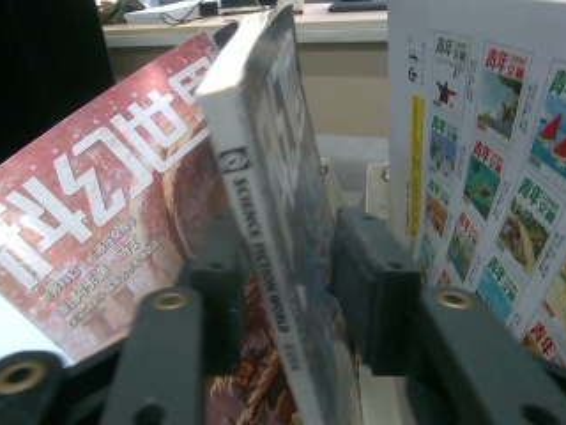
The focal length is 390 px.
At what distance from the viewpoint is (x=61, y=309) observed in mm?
177

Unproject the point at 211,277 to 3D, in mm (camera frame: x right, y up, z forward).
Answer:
(-14, -12, 73)

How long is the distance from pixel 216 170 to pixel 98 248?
0.264ft

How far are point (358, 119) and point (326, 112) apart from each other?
12.4 centimetres

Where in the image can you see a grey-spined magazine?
(271, 220)

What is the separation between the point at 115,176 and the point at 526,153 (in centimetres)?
18.3

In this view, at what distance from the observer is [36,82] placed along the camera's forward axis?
3.996ft

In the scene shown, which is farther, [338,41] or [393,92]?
[338,41]

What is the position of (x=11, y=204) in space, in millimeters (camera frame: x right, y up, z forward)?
(-130, 4, 174)

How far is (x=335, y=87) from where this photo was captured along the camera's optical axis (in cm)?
144.0

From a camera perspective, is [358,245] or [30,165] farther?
[30,165]

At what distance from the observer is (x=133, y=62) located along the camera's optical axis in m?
1.556

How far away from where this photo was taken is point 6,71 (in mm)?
1181

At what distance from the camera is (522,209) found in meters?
0.143

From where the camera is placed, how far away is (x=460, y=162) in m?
0.185

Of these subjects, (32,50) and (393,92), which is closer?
(393,92)

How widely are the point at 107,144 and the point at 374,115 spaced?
1378 mm

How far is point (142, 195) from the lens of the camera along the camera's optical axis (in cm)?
20.4
